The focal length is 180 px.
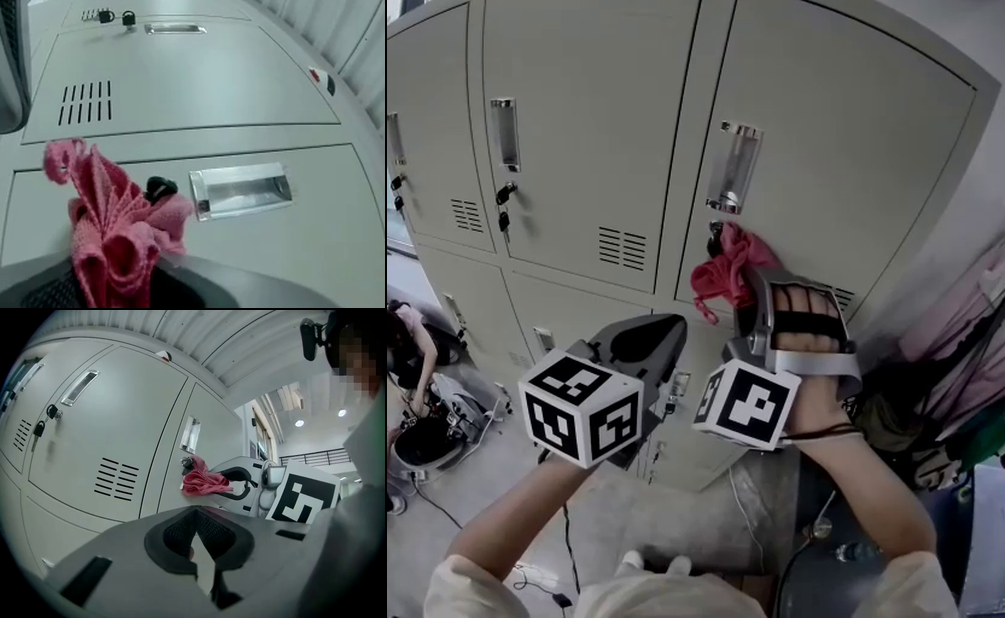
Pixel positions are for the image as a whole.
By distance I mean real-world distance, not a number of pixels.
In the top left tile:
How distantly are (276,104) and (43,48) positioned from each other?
1.219 ft

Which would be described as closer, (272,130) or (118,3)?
(272,130)

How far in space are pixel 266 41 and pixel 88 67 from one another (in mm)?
327

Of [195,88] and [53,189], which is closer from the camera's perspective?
[53,189]

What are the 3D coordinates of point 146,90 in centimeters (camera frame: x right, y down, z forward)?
(-5.0, -7.6, 20.6)

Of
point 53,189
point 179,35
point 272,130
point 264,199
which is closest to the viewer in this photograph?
point 53,189

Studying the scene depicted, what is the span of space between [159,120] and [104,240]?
137mm

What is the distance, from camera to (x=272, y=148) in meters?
0.205

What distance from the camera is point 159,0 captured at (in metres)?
0.384

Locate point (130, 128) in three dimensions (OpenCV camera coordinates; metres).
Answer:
(-0.059, -0.025, 0.173)

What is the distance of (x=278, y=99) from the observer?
0.250 m

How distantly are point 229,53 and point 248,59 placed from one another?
0.031 metres

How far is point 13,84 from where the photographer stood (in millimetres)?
42

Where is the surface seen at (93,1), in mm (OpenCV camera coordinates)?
(-216, -409, 355)

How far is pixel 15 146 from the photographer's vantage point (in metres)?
0.128

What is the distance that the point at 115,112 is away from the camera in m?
0.180

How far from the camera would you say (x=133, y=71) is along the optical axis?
0.720 feet

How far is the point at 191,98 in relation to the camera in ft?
0.699

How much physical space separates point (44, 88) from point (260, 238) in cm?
28.8

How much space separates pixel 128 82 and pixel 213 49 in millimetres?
153

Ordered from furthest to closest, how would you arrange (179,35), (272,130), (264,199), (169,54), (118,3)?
(118,3) → (179,35) → (169,54) → (272,130) → (264,199)

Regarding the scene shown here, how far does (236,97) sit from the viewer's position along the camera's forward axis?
0.232m

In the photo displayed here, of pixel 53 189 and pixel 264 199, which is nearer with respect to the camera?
pixel 53 189
